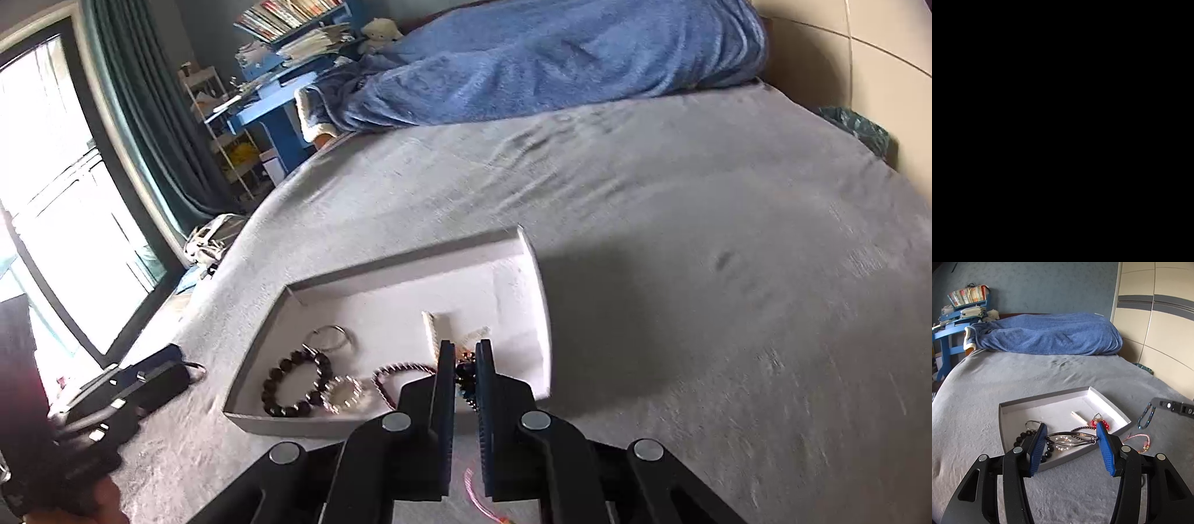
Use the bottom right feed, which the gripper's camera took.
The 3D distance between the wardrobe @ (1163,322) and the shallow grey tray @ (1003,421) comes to 167.9 centimetres.
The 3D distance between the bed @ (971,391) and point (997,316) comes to 134.5 centimetres.
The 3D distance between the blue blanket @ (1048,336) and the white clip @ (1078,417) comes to 78.6 centimetres.
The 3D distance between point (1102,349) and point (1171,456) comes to 94.0 centimetres.
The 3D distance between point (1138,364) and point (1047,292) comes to 153.9 centimetres.
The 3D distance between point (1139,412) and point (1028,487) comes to 39.5 centimetres.
